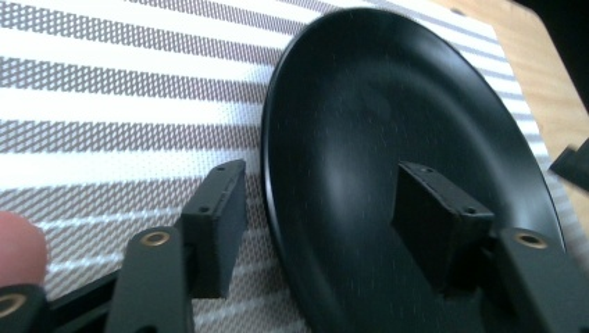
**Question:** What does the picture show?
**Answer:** Dark gripper jaws are positioned around the rim of a black plate on a grey and white striped mat.

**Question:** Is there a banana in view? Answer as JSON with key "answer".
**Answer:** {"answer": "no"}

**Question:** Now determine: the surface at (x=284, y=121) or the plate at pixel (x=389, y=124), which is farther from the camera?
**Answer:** the plate at pixel (x=389, y=124)

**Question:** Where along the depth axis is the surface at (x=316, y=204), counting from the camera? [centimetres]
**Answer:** roughly 13.1 centimetres

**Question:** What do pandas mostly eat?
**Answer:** Pandas mostly eat bamboo.

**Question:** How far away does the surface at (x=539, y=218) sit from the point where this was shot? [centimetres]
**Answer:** roughly 19.3 centimetres

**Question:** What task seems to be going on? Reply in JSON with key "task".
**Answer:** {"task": "gripping a black plate by its edge"}

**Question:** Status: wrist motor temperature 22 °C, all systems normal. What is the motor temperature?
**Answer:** The wrist motor temperature is 22 °C.

